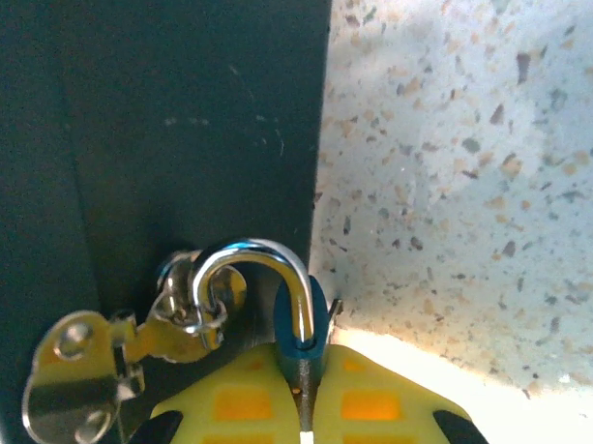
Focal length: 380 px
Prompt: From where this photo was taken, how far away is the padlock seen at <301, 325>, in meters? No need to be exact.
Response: Approx. 0.08 m

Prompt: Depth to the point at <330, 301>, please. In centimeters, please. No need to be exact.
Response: Approx. 11 cm

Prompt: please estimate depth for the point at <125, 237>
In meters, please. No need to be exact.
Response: Approx. 0.07 m

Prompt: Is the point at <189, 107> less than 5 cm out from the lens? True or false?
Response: False

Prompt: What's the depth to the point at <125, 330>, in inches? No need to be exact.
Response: Approx. 3 in

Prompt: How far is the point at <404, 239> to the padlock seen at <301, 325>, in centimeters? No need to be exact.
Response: Approx. 3 cm

